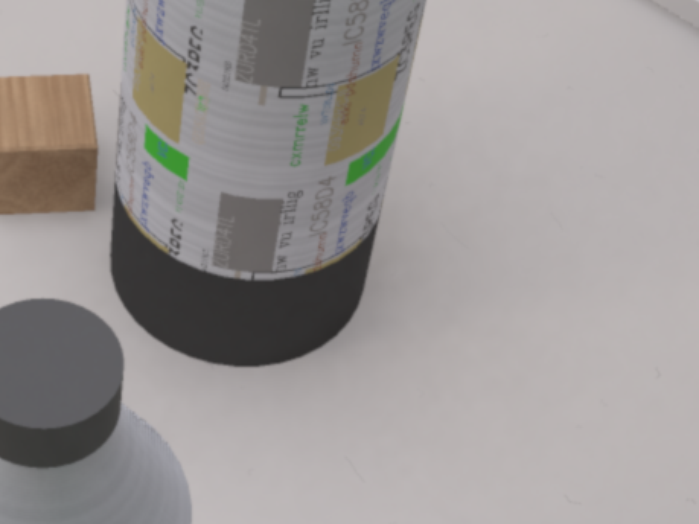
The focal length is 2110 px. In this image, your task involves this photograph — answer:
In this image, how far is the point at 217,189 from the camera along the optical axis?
0.54 metres

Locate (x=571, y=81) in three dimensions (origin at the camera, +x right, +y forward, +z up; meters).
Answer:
(0.072, 0.690, 0.059)

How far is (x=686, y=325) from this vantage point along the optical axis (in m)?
0.63

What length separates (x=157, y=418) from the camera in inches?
23.03

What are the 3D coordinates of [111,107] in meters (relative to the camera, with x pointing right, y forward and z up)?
(-0.074, 0.657, 0.048)

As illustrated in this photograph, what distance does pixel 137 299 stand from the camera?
0.60 meters

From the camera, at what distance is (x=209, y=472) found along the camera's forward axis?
1.889 ft

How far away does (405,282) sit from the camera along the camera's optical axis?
0.63 meters

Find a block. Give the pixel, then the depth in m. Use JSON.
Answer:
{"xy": [43, 143], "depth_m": 0.604}

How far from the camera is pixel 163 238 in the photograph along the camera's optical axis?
568 mm

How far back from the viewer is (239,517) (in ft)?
1.86
